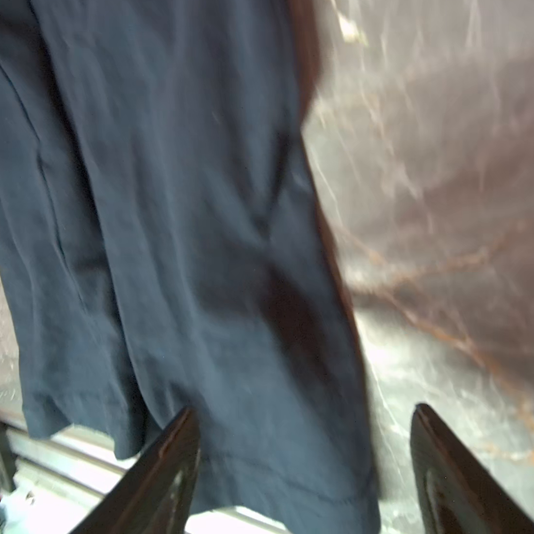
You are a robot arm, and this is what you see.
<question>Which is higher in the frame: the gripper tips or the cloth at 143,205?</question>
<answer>the cloth at 143,205</answer>
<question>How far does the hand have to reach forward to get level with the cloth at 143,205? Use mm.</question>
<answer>75</answer>
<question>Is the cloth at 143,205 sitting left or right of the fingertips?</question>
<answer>left</answer>
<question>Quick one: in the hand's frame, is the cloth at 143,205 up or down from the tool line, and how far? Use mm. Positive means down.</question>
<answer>-35</answer>
